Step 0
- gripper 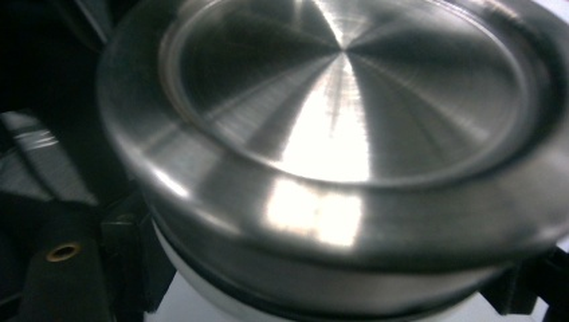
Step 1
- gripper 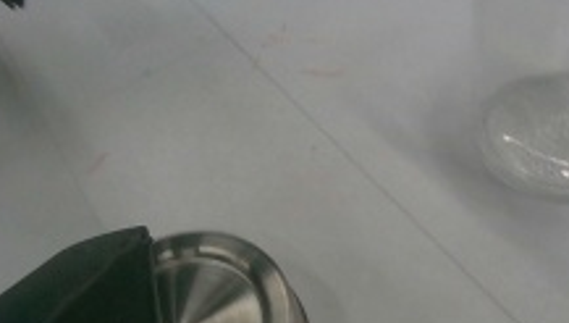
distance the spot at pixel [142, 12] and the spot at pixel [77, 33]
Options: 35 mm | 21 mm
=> 35 mm
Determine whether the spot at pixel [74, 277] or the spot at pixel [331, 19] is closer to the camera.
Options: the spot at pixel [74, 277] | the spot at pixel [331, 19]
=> the spot at pixel [74, 277]
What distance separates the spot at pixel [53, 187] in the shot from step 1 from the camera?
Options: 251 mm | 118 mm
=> 251 mm
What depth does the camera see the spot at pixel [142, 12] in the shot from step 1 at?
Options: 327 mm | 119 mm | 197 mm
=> 327 mm
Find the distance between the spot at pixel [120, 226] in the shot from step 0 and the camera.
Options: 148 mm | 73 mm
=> 73 mm
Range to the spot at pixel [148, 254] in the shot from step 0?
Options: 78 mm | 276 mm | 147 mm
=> 78 mm
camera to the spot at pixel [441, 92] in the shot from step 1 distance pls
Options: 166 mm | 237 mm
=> 237 mm
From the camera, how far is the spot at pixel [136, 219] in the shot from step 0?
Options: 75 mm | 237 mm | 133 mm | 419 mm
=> 75 mm
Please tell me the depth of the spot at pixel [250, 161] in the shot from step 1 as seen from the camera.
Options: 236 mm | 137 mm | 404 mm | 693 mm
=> 236 mm
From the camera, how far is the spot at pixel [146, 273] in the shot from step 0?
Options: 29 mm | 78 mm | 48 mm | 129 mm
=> 78 mm
